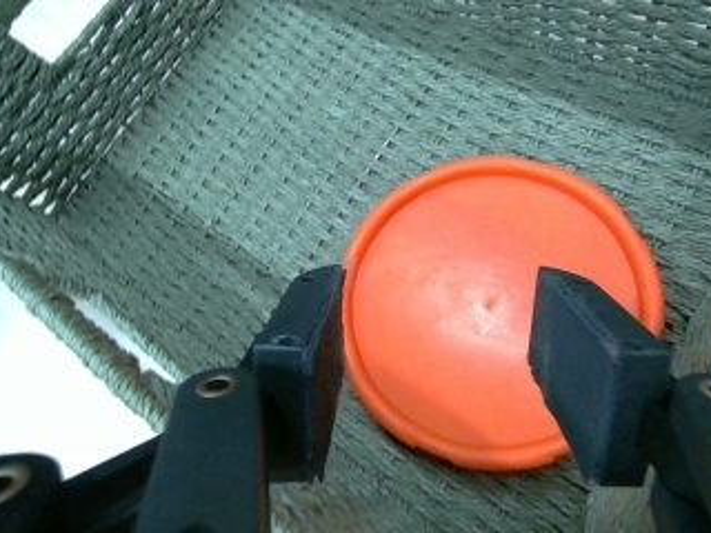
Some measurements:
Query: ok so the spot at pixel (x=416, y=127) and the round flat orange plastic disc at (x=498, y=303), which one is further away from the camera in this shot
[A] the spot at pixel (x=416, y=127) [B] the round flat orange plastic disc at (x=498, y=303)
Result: A
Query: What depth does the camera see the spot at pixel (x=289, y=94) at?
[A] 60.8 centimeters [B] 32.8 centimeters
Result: B
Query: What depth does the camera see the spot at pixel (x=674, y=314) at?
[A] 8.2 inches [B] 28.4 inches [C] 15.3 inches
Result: A
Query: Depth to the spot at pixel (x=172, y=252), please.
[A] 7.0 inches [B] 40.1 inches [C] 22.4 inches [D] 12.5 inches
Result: D
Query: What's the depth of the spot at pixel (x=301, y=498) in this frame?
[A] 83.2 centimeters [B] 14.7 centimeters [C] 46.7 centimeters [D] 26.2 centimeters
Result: B
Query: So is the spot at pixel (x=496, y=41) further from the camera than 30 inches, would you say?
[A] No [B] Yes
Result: A
